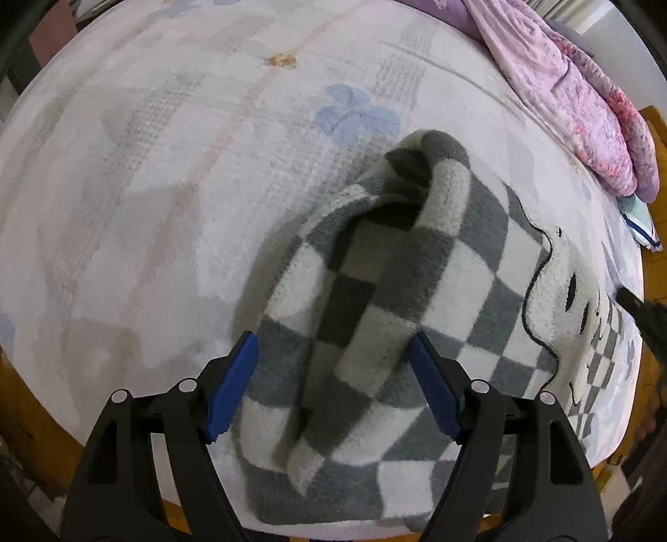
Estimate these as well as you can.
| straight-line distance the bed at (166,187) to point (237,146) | 6.4 centimetres |
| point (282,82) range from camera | 19.3 centimetres |
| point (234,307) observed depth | 16.2 centimetres |
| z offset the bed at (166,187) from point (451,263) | 3.2 centimetres |
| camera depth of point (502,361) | 15.6 centimetres |
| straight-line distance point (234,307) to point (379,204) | 11.9 centimetres |
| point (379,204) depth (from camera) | 16.3 centimetres |
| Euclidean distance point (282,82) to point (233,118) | 6.6 centimetres |
